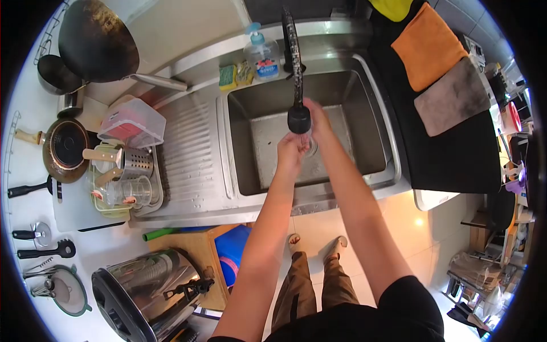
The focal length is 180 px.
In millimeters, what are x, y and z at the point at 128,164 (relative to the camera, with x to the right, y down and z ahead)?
(-422, -30, 387)

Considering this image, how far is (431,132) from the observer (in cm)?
24.9

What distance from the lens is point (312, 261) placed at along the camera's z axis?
3.575 feet

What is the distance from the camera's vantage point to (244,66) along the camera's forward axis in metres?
0.438

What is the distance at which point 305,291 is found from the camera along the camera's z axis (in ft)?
1.989

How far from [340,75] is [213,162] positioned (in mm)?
502

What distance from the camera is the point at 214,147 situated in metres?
0.471

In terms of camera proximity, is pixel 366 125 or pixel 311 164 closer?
pixel 366 125

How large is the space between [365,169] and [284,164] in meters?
0.342

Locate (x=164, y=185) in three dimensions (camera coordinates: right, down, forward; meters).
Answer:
(-0.357, 0.035, 0.508)

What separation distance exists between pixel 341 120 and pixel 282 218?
510mm

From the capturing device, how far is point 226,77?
17.57 inches

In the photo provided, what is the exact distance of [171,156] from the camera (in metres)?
0.503

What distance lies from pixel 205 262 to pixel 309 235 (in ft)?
3.148

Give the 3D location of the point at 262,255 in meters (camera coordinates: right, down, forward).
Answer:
(-0.017, 0.142, 0.286)

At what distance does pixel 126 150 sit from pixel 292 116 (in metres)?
0.482

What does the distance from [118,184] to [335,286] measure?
0.927m

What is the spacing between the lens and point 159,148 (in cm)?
52.7

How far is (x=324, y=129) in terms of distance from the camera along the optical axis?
365 mm
